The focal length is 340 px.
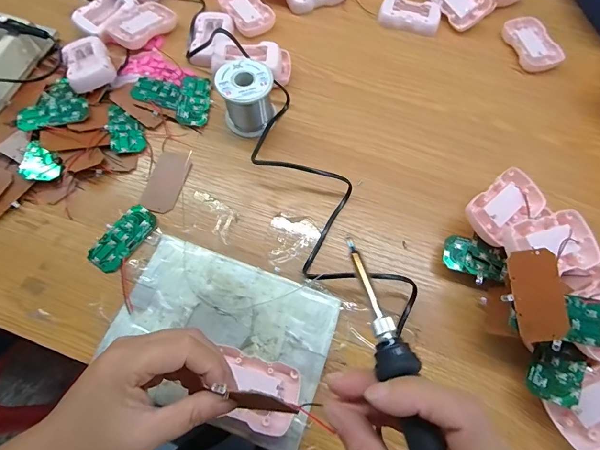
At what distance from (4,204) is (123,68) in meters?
0.216

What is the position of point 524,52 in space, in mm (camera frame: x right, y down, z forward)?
(308, -237, 456)

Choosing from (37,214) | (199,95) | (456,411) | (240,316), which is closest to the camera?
(456,411)

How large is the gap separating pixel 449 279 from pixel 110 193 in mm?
384

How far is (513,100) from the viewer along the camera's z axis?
1.426ft

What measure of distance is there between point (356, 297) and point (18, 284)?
0.344 metres

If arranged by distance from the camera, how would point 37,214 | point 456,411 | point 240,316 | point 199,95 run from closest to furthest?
1. point 456,411
2. point 240,316
3. point 37,214
4. point 199,95

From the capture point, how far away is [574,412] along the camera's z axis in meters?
0.286

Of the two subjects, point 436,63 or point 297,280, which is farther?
point 436,63

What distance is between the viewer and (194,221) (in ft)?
1.253

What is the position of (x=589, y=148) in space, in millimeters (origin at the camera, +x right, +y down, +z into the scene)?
(356, -94, 408)

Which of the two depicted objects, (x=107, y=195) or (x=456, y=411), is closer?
(x=456, y=411)

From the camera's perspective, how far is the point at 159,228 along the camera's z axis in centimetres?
37.9

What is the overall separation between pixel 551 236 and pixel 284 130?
11.71 inches

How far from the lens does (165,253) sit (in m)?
0.361

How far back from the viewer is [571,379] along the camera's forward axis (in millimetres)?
282

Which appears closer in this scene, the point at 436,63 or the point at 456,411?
the point at 456,411

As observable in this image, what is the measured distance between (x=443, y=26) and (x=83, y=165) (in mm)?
507

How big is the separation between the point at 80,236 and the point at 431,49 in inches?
19.75

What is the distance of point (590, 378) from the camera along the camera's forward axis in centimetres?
28.8

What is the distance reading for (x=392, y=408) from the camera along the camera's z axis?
0.153 meters

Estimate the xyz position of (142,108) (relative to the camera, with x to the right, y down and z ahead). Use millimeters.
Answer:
(-193, -144, 427)

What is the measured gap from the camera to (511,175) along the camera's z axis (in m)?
0.362
